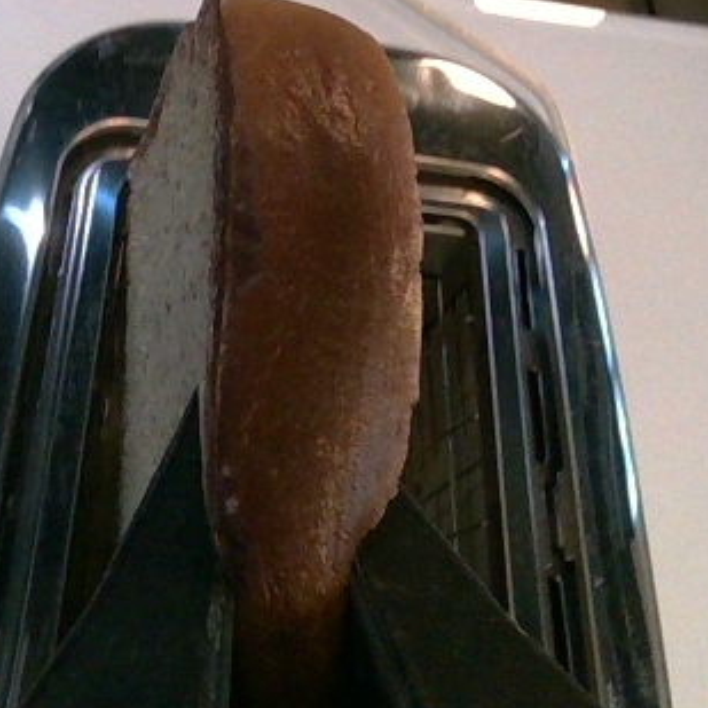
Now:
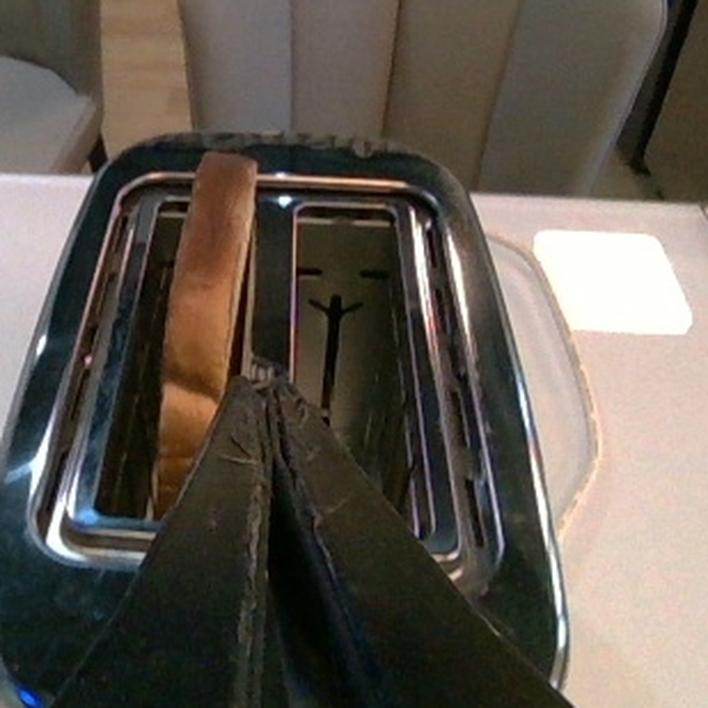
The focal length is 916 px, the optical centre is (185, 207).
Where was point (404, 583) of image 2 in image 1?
on the gripper
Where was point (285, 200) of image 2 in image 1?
hidden
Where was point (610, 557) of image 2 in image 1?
hidden
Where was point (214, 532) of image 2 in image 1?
on the gripper
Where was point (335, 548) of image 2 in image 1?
on the gripper
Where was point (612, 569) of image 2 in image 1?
hidden
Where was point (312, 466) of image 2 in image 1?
on the gripper
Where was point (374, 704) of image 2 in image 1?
on the gripper
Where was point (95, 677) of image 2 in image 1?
on the gripper
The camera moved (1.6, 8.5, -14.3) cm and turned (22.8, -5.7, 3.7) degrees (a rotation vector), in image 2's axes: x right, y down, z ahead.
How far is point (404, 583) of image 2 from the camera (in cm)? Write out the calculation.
In image 1: it moves with the camera, so can't triangulate
Depth ≈ 6.9 cm
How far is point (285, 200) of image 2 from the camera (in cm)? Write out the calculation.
In image 1: hidden, so can't triangulate
Depth ≈ 34.8 cm
